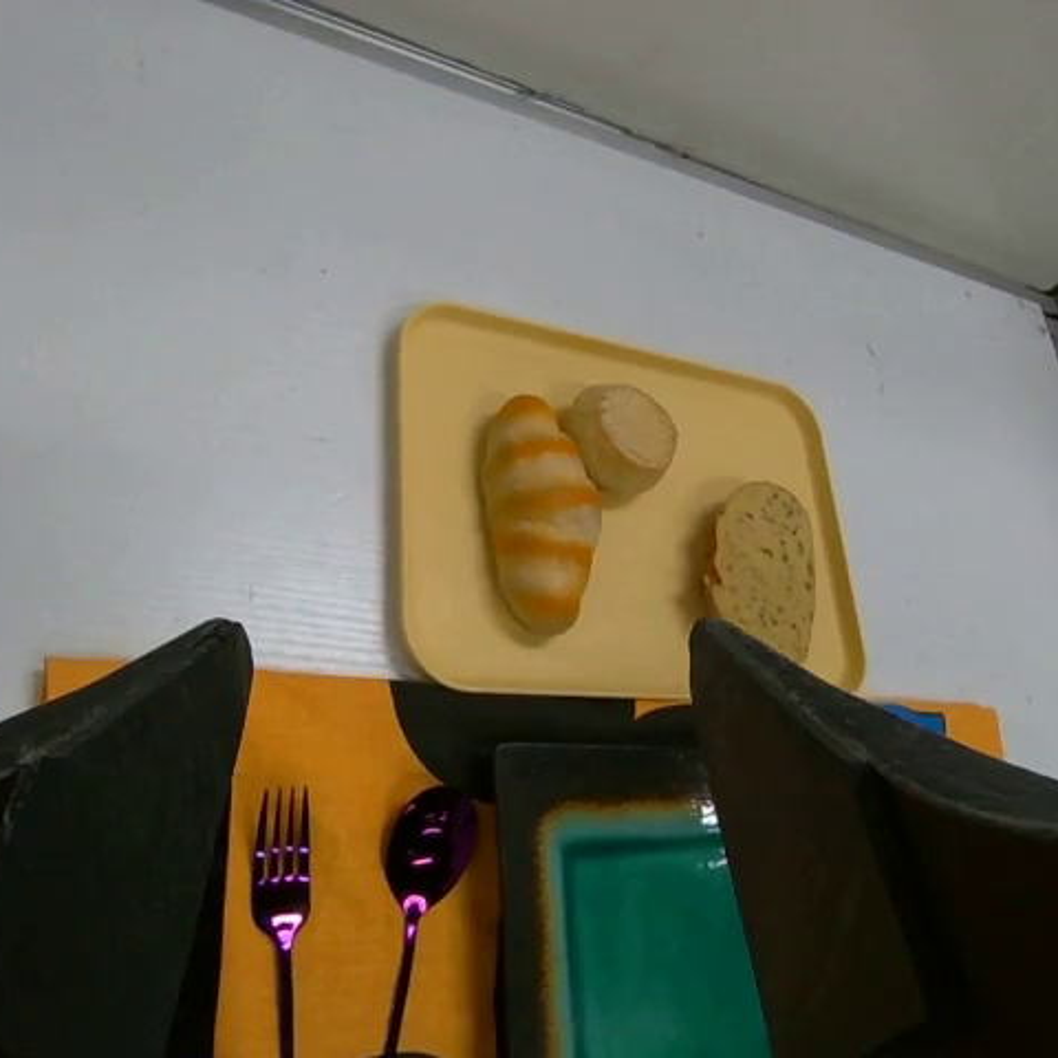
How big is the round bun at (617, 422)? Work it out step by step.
Real size: about 6.1 cm
Endpoints: (600, 387), (649, 486)
Size in the image = sqrt((649 - 600)^2 + (486 - 387)^2) = 110 px
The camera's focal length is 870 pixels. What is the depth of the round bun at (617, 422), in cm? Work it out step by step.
Depth = focal length * real size / size in the image = 870 * 6.1 / 110 = 48.2 cm
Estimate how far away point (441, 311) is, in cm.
48.4
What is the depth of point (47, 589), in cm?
35.1
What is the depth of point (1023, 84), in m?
0.631
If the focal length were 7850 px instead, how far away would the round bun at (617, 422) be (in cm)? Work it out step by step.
Depth = focal length * real size / size in the image = 7850 * 6.1 / 110 = 435.3 cm
